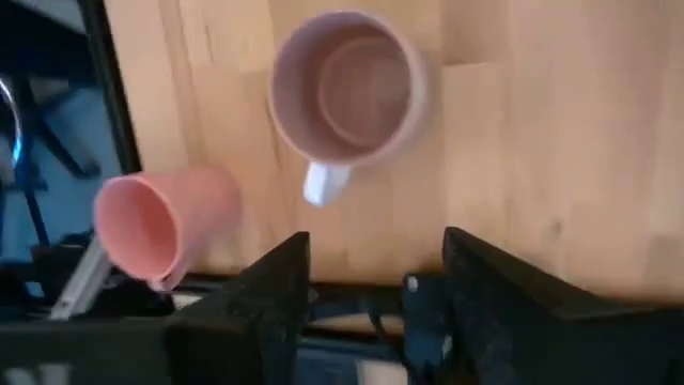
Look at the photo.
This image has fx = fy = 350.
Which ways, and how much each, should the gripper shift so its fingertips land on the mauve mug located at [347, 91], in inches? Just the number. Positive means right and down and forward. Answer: -0.2, -1.3, 7.9
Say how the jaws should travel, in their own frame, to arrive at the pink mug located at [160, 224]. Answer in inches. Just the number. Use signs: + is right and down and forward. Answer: -6.6, 2.9, 6.9
